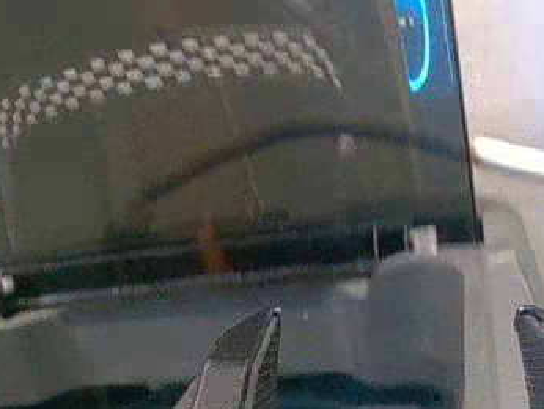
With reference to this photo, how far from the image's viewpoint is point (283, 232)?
1.464 ft

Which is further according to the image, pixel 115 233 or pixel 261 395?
pixel 115 233

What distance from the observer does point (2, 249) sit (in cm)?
52.5

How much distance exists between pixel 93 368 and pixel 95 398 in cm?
3.1

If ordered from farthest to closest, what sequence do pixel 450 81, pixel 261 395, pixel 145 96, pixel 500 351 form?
pixel 145 96 > pixel 450 81 > pixel 500 351 > pixel 261 395

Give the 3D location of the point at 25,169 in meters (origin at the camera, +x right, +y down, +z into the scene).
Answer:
(-0.188, -0.026, 0.511)

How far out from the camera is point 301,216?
1.469 feet

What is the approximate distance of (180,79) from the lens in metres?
0.462

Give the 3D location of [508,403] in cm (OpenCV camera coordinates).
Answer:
(7.5, 6.3, 19.3)

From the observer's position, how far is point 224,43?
1.450 ft

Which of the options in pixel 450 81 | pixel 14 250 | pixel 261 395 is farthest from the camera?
pixel 14 250

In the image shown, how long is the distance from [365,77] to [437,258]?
12.7 cm

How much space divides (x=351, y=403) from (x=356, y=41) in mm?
242

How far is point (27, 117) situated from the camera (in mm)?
501

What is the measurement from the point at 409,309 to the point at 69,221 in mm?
280

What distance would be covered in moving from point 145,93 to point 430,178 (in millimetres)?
214

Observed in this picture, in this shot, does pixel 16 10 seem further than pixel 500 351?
Yes

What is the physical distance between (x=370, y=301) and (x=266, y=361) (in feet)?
1.020

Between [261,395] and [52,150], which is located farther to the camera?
[52,150]

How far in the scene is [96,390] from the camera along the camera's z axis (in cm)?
50.5

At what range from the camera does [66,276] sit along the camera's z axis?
1.647 ft

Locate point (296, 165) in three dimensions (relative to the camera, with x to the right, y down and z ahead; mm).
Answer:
(18, -26, 443)

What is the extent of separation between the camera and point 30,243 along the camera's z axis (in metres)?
0.522
